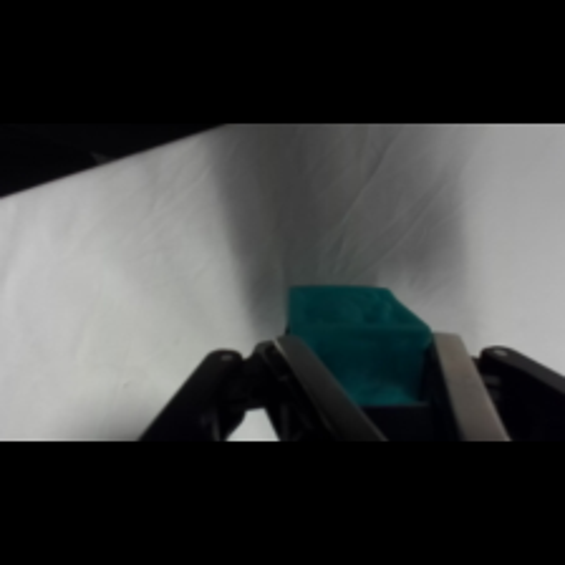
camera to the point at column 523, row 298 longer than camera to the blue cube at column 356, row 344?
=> Yes.
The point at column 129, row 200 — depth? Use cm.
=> 19.0 centimeters.
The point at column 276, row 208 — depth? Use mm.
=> 186 millimeters.
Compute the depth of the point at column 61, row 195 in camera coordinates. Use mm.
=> 192 millimeters.
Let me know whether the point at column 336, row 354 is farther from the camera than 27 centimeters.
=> No.
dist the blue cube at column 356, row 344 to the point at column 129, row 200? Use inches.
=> 6.4 inches.
